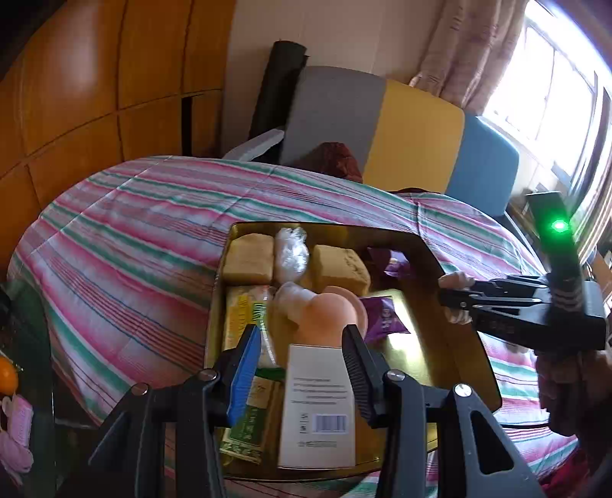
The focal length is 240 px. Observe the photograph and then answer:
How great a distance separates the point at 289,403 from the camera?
0.472ft

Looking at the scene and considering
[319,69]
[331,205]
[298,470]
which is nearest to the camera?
[298,470]

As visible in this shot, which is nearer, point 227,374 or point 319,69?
point 227,374

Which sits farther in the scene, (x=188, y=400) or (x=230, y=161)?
(x=230, y=161)

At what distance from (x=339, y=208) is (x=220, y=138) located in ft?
3.923

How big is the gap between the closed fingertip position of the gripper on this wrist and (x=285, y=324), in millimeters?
121

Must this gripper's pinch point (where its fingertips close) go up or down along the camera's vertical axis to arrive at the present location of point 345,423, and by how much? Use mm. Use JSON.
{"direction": "down", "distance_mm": 73}

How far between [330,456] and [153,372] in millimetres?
181

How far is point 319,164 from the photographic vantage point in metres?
0.913

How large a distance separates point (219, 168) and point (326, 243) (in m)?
0.360

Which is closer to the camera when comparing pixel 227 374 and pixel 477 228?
pixel 227 374

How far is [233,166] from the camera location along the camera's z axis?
20.50 inches

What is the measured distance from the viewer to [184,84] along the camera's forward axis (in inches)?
29.26

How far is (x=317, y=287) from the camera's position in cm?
25.8

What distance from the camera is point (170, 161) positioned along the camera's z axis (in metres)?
0.537

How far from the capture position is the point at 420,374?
8.85 inches

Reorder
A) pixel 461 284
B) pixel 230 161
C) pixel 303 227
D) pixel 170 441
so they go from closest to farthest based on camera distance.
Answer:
pixel 170 441 → pixel 461 284 → pixel 303 227 → pixel 230 161

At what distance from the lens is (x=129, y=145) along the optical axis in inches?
24.97

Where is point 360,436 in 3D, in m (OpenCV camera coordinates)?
(0.056, 0.160, 0.175)

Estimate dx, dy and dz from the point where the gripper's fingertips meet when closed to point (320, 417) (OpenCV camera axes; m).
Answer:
(0.013, 0.068, 0.007)

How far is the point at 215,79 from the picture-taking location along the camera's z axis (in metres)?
0.921

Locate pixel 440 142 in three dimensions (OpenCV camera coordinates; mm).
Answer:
(595, -533, 772)

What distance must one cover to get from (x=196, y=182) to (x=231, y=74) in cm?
108.5

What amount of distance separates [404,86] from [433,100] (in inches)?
5.44

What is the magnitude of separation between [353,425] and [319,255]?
0.190m

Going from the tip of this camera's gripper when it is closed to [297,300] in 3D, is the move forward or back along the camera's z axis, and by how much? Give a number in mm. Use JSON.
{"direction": "forward", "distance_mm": 98}

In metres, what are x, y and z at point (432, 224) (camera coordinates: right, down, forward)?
(0.303, -0.099, 0.475)
